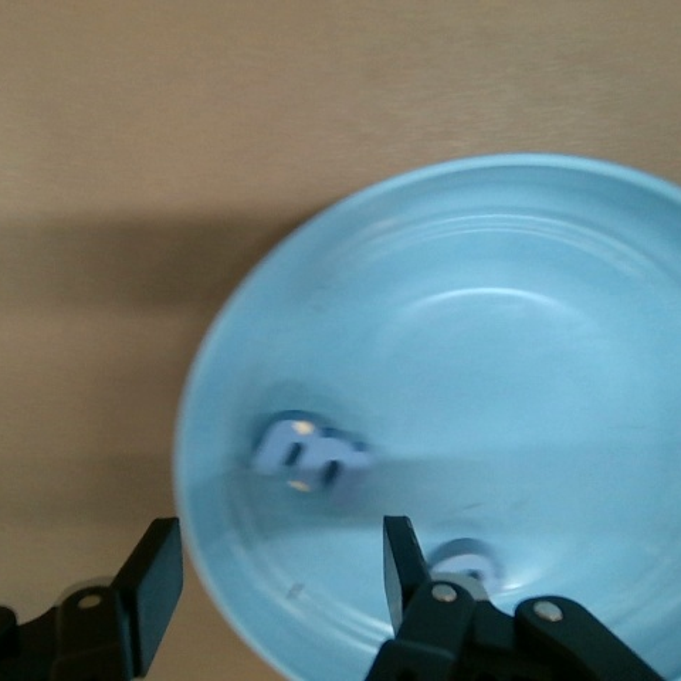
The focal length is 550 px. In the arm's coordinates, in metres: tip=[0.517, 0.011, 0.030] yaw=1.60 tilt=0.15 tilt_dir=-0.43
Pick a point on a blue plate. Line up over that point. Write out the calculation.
Blue plate: pixel (532, 329)
Spot straight below the gripper: (290, 489)
Offset right in the picture ~ 0.080 m
Offset up in the picture ~ 0.057 m
Picture right, in the arm's axes = (cos(yaw), sin(yaw)) = (cos(1.60), sin(1.60)) = (-0.029, 1.000)
Picture up, in the arm's axes = (-sin(yaw), cos(yaw)) = (-1.000, -0.029)
Move = offset right * picture right + offset up * picture up = 0.080 * (-0.029, 1.000) + 0.057 * (-1.000, -0.029) = (-0.059, 0.078) m
Target = tip + move = (0.517, 0.011) + (-0.059, 0.078) = (0.458, 0.089) m
Length of the move = sqrt((-0.059)**2 + 0.078**2) = 0.098 m
Already lined up (within 0.02 m)? 0.098 >= 0.02, so no
